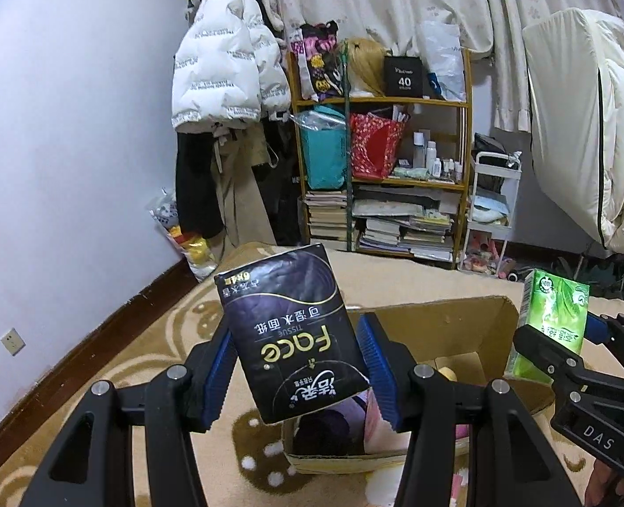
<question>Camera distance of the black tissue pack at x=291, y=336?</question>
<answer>Somewhere near 95 mm.</answer>
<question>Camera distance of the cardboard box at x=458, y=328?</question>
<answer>Somewhere near 279 mm.</answer>
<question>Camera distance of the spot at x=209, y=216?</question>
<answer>Somewhere near 1059 mm.</answer>
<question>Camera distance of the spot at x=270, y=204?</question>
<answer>Somewhere near 1182 mm.</answer>
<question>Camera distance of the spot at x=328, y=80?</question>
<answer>Somewhere near 895 mm.</answer>
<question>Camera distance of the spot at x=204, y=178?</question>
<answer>Somewhere near 970 mm.</answer>
